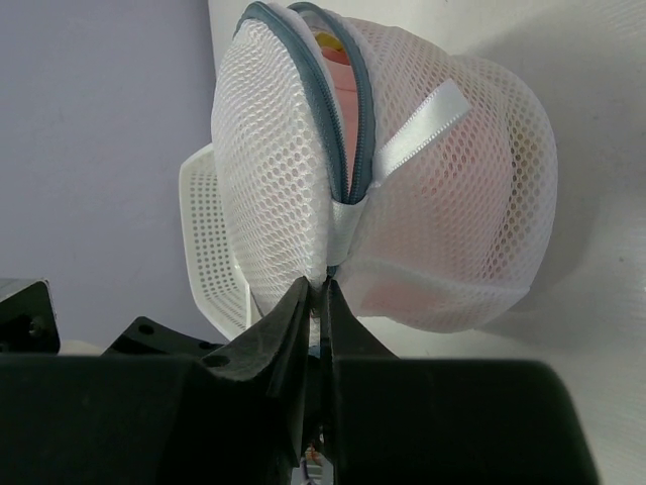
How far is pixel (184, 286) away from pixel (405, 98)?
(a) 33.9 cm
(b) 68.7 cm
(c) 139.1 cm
b
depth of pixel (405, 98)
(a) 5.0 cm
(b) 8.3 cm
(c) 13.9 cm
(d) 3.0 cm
c
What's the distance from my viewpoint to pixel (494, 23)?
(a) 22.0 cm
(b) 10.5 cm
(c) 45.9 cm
a
